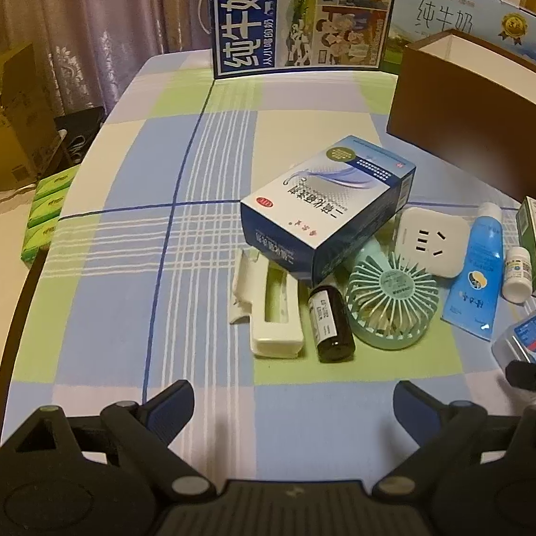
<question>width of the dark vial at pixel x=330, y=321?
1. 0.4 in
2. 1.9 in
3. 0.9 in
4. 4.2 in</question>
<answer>3</answer>
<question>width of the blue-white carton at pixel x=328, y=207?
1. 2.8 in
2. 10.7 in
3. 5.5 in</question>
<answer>1</answer>
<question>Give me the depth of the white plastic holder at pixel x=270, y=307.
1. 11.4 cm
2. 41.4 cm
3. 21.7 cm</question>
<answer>3</answer>
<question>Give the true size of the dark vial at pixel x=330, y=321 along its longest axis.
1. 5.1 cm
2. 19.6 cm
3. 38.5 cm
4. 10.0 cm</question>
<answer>1</answer>
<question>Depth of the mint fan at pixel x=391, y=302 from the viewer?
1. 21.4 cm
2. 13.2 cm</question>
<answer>1</answer>
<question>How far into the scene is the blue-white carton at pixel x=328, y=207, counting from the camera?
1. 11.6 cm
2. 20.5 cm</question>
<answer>2</answer>
